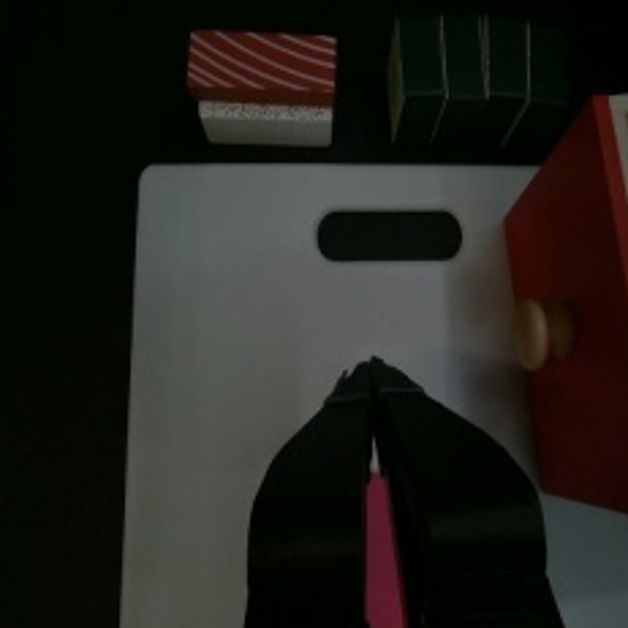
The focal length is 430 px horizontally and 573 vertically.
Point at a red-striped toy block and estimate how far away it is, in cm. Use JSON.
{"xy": [267, 69], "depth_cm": 21.3}
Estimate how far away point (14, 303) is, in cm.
22.0
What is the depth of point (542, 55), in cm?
22.0
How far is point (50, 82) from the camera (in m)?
0.238
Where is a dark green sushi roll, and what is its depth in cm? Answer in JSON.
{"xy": [460, 69], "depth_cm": 21.5}
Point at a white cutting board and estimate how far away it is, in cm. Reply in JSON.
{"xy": [246, 341], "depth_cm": 22.1}
